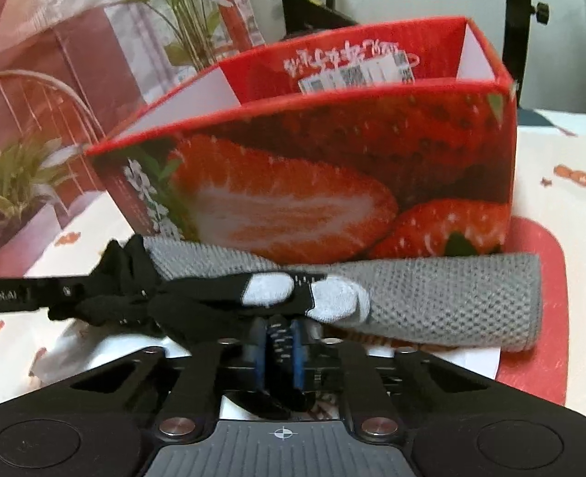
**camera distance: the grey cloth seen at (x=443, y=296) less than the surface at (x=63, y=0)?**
yes

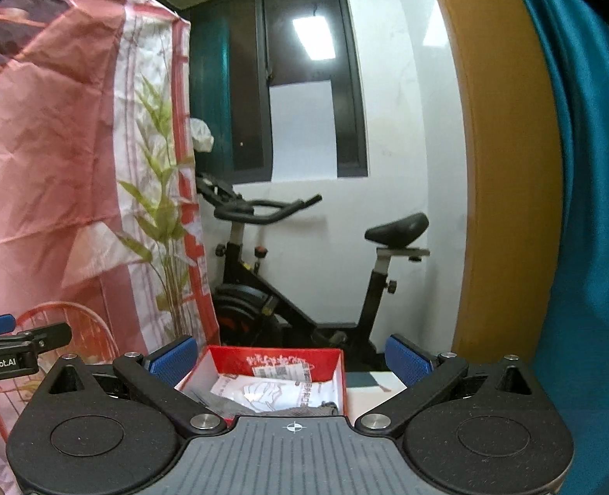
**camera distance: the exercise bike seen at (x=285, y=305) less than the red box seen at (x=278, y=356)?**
no

